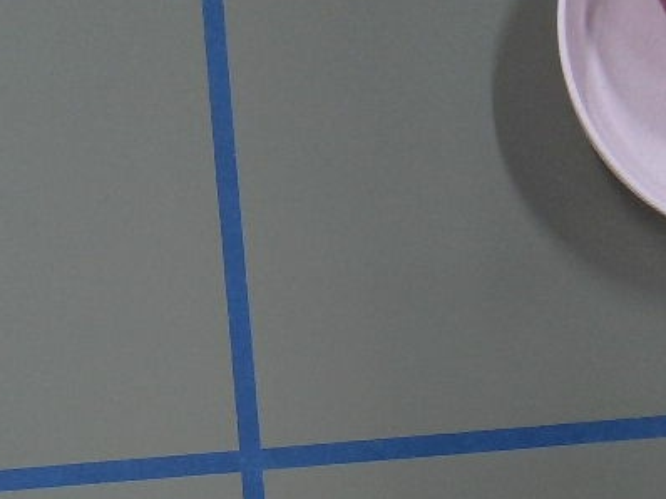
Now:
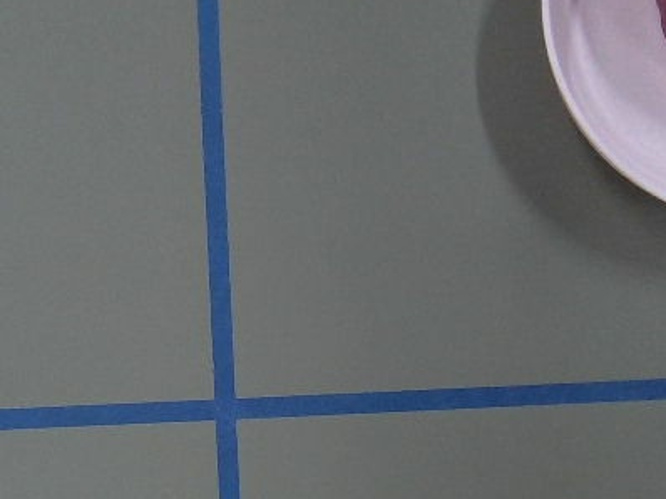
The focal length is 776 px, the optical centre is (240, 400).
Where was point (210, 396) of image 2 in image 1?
[234, 446]
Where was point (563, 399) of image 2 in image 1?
[599, 435]
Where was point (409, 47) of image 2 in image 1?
[422, 84]
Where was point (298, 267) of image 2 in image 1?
[319, 310]
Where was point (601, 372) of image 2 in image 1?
[637, 406]
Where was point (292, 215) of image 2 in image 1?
[310, 257]
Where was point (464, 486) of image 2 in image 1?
out of view
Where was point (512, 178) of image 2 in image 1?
[535, 211]
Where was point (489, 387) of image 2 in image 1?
[522, 426]
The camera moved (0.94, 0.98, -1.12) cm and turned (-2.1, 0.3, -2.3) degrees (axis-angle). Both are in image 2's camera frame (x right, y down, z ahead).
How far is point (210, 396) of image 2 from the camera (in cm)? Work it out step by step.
In image 1: (234, 446)
Lens distortion: small
With the camera's turn undone = (234, 446) rotated by (2.1, -0.3, 2.3) degrees = (229, 417)
Parallax in y = 417 - 396 = 21 px
Pixels from centre = 417 - 400 = 17 px
Depth = (focal length * move down - pixels from centre * move ahead) / parallax = (776 * 0.98 - 17 * (-1.12)) / 21 = (760.48 - (-19.04)) / 21 = 779.52 / 21 = 37.1 cm
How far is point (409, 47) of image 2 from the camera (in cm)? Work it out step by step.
In image 1: (422, 84)
Lens distortion: small
With the camera's turn undone = (422, 84) rotated by (2.1, -0.3, 2.3) degrees = (434, 58)
Parallax in x = 434 - 409 = 25 px
Pixels from centre = 434 - 240 = 194 px
Depth = (focal length * move right - pixels from centre * move ahead) / parallax = (776 * 0.94 - 194 * (-1.12)) / 25 = (729.44 - (-217.28)) / 25 = 946.72 / 25 = 37.9 cm
